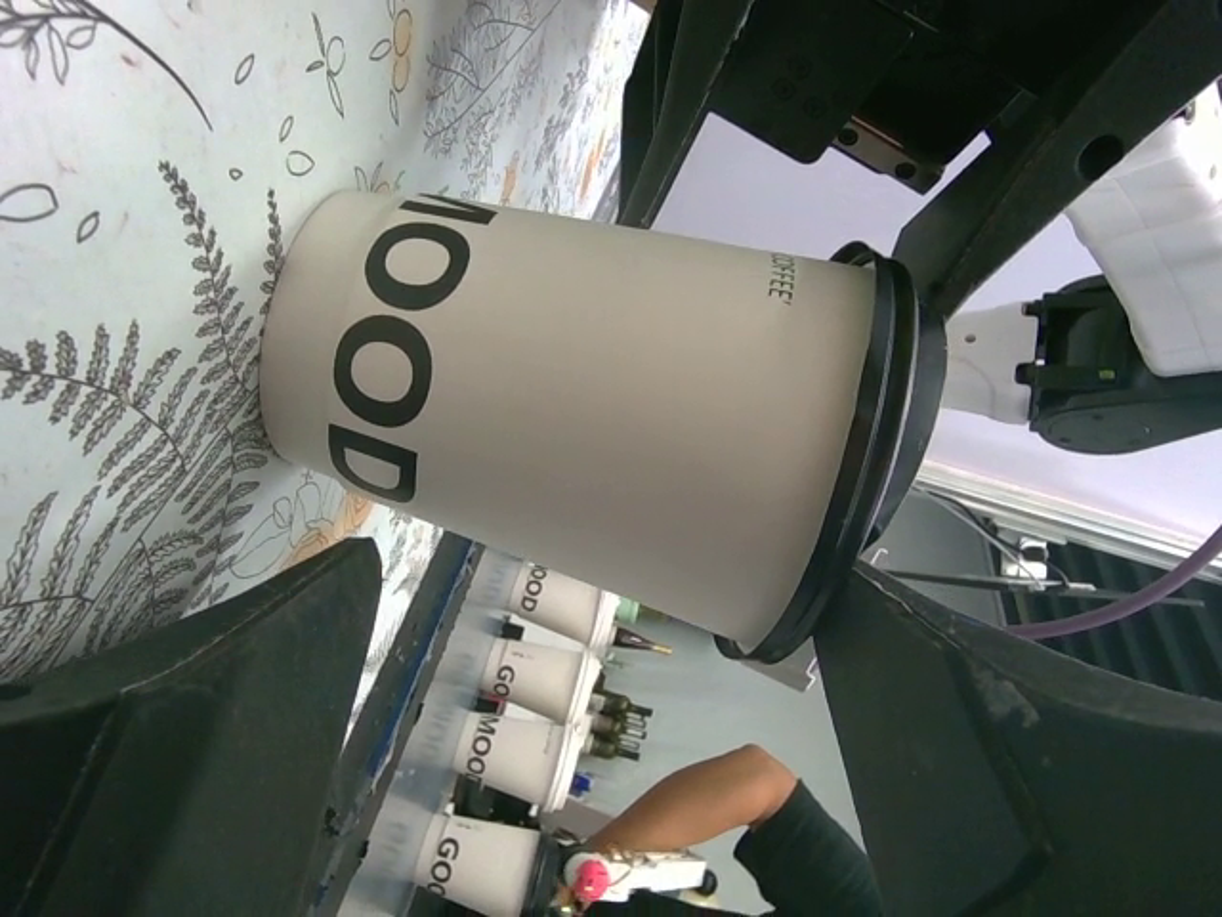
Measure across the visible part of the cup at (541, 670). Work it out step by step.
Actual size: about 7.1 cm
Edges: (529, 708), (550, 647)
Size in pixels = sqrt((550 - 529)^2 + (708 - 647)^2) = 65 px
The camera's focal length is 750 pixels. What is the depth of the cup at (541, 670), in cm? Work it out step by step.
Depth = focal length * actual size / size in pixels = 750 * 7.1 / 65 = 81.9 cm
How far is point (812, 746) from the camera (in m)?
3.014
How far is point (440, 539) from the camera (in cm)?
36.7
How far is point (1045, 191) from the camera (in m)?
0.164
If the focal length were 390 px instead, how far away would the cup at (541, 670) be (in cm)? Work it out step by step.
Depth = focal length * actual size / size in pixels = 390 * 7.1 / 65 = 42.6 cm
